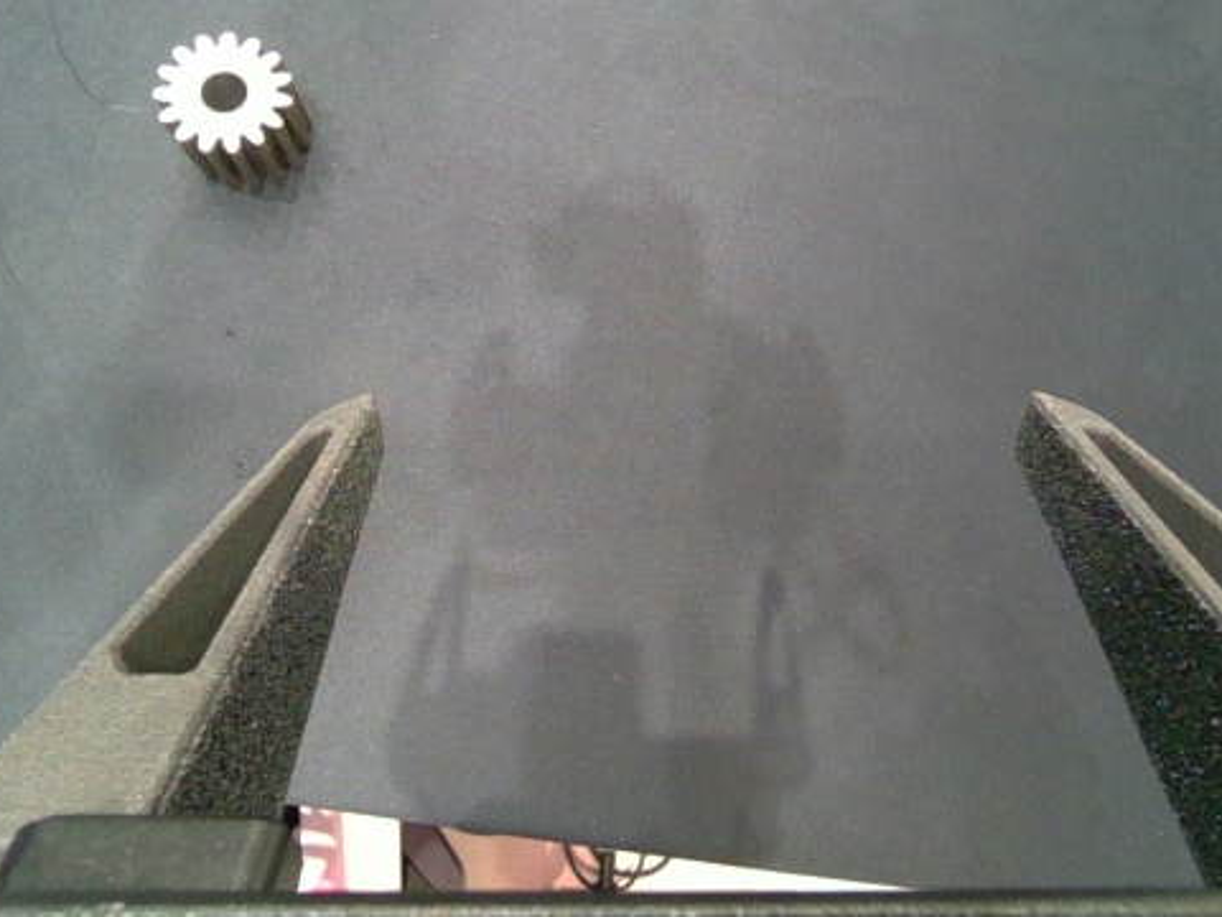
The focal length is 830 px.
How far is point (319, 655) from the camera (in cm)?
10.2
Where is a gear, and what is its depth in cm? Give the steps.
Pixel: (225, 92)
Opposite edges: (177, 138), (291, 82)
Apparent size = √((291 − 177)² + (138 − 82)²) = 127 px
Actual size ≈ 3.9 cm
Distance = focal length × actual size ÷ apparent size = 830 × 3.9 ÷ 127 = 25.5 cm
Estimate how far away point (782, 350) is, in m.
0.289
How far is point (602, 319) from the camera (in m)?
0.284
